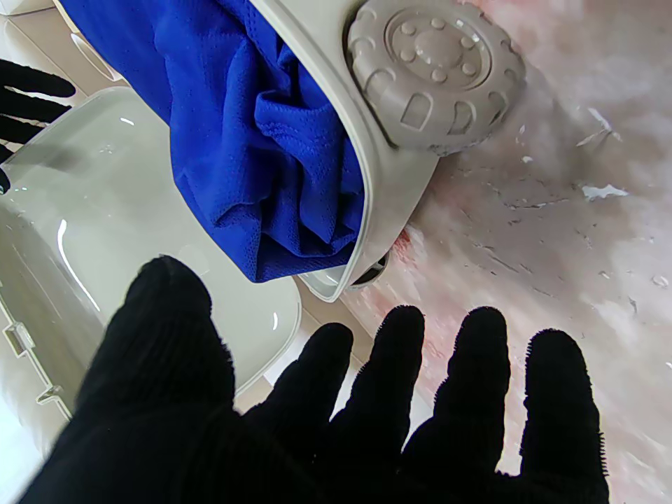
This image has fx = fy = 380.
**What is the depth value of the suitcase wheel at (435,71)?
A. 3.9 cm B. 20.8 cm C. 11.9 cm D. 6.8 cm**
C.

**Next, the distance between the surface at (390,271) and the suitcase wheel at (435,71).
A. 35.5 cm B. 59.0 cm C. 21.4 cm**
C.

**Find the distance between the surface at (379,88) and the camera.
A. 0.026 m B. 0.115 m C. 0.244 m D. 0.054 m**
B.

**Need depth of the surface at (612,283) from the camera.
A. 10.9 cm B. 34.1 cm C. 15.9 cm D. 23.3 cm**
C.

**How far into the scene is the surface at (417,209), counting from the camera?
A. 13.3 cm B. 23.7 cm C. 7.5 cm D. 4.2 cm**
B.

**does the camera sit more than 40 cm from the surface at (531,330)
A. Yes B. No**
B.

